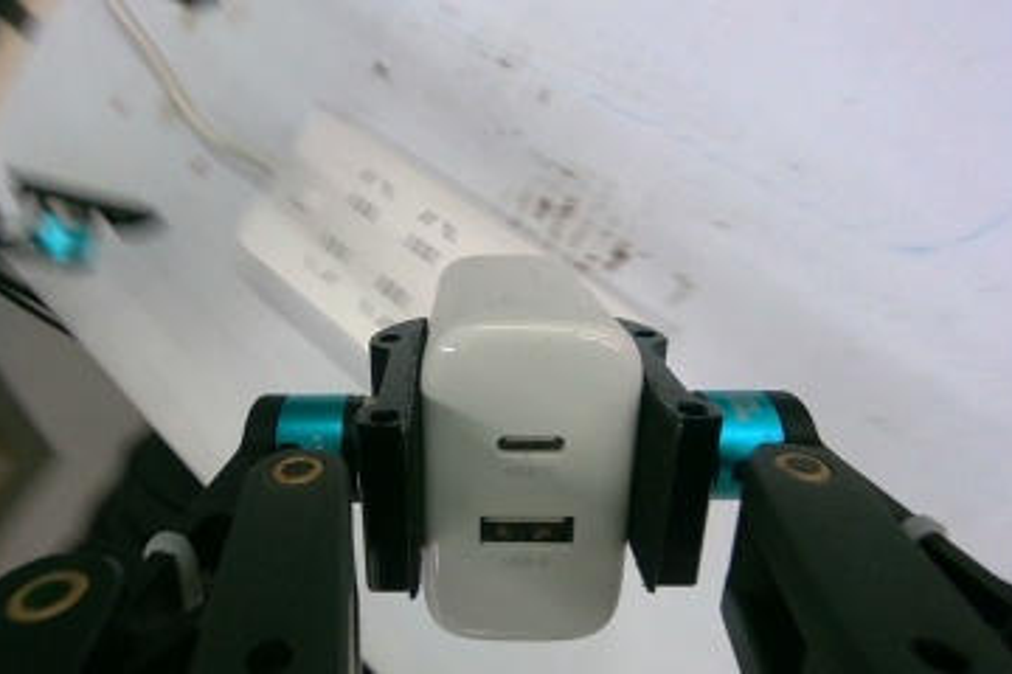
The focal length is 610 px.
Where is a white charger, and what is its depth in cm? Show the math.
Position in the image: (529, 366)
Endpoints: (425, 447), (631, 447)
Apparent size = 631 - 425 = 206 px
Physical size: about 2.9 cm
Depth = focal length * physical size / apparent size = 610 * 2.9 / 206 = 8.6 cm
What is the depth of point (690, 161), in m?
0.285
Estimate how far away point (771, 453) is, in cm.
7.3
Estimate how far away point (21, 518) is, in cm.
152.6
